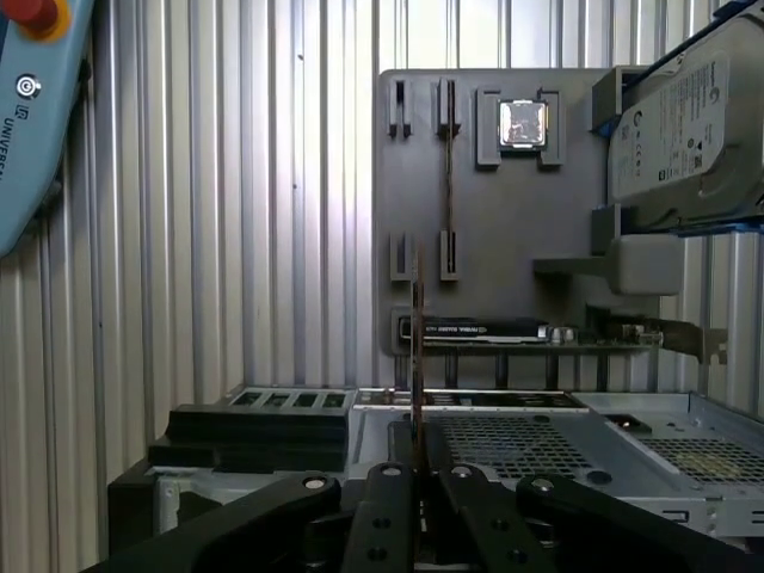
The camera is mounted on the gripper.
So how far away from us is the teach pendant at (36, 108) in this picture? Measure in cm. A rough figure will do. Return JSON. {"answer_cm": 32}
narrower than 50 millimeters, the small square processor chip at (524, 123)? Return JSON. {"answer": true}
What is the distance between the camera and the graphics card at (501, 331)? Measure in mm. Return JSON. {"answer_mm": 285}
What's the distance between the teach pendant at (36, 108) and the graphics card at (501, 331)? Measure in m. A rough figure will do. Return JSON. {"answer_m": 0.35}
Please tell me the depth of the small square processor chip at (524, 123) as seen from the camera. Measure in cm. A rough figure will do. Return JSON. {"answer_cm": 34}
